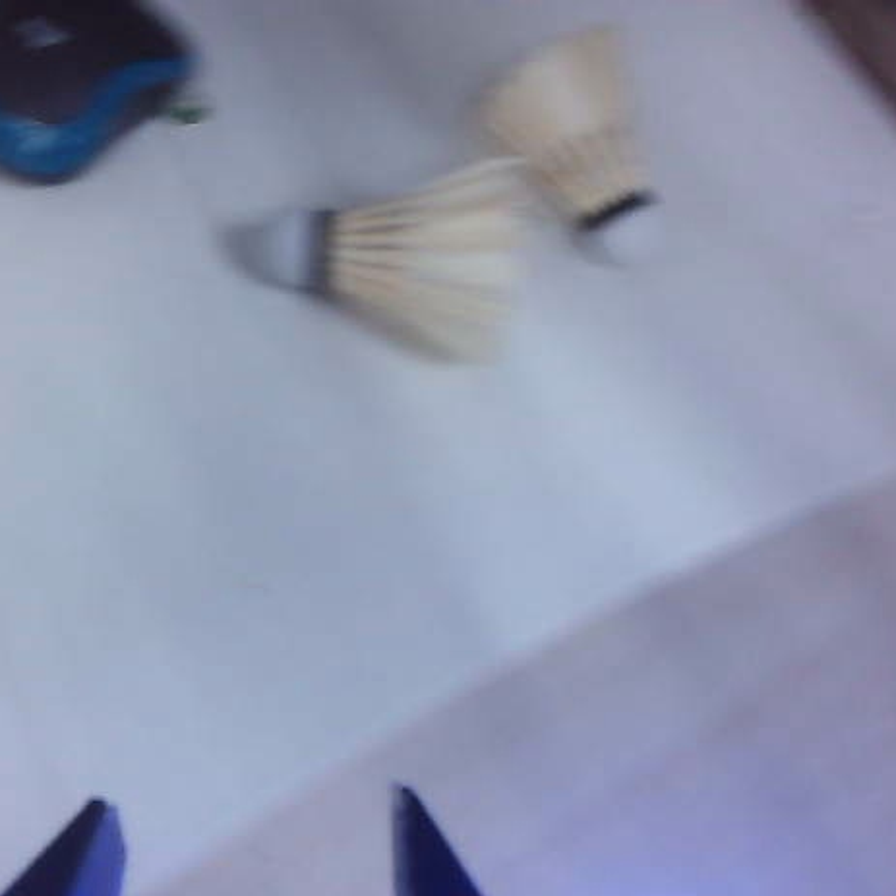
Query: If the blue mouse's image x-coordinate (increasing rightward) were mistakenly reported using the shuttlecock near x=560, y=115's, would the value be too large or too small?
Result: too large
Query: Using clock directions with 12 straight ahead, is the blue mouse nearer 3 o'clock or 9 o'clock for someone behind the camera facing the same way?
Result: 9 o'clock
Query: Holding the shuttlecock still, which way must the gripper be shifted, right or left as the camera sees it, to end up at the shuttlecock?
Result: right
